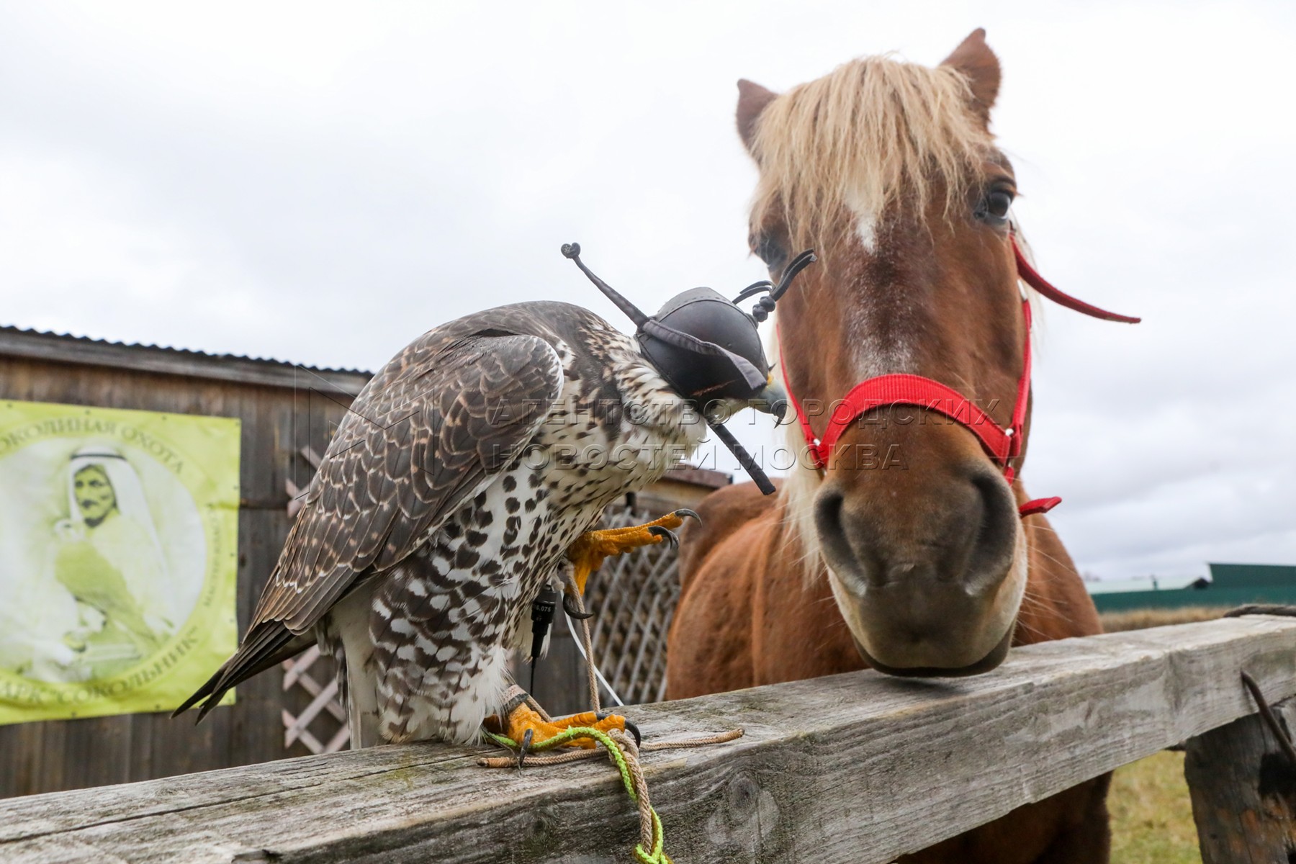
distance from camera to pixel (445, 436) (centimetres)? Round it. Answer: approx. 58 cm
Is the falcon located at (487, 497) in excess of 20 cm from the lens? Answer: yes
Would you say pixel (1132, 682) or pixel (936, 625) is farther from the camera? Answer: pixel (1132, 682)
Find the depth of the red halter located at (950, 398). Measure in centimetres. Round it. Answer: approx. 71 cm
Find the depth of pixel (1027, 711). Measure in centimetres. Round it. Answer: approx. 69 cm
